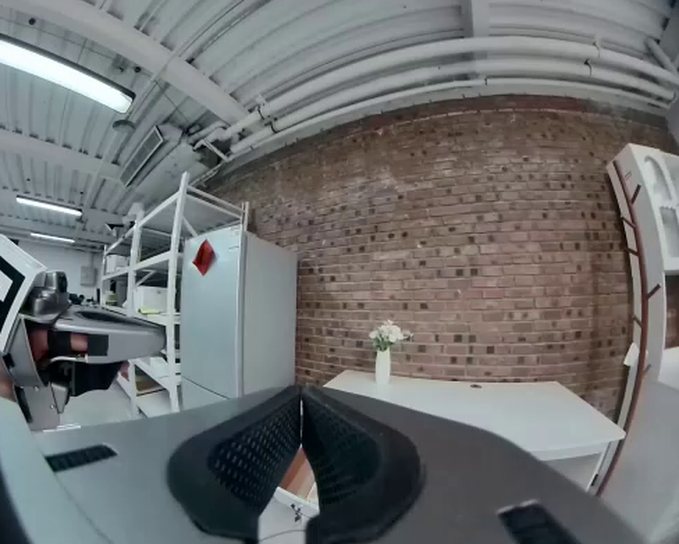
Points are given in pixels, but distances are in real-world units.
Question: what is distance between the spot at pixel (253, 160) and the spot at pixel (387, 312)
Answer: 1.81 m

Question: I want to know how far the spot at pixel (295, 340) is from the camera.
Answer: 1.37 m

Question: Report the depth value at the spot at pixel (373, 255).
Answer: 1.25 m

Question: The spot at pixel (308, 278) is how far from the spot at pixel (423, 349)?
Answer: 0.82 m

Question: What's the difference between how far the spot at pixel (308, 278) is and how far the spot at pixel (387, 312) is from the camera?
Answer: 0.23 m

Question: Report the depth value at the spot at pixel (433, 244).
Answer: 1.13 m

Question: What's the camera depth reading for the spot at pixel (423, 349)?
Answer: 1.07 m

